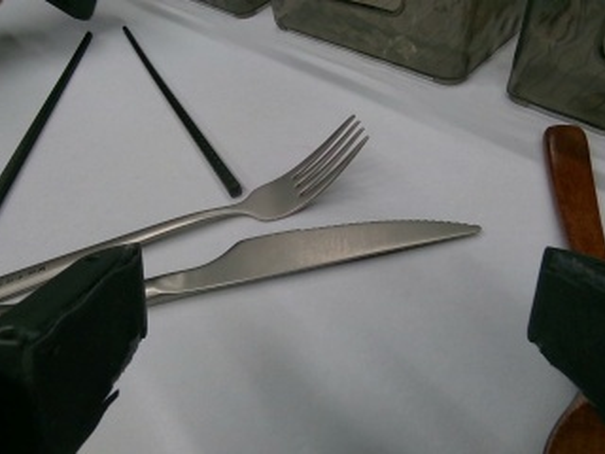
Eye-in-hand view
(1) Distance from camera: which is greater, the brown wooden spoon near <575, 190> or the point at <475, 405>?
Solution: brown wooden spoon near <575, 190>
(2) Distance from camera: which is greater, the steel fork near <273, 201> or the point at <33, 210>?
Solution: point at <33, 210>
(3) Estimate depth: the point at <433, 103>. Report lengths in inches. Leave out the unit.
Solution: 8.4
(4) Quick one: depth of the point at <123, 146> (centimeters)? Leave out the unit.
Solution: 23.9
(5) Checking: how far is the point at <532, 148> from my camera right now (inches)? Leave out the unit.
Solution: 7.2
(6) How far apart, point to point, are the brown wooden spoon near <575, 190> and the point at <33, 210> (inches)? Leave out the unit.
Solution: 10.2
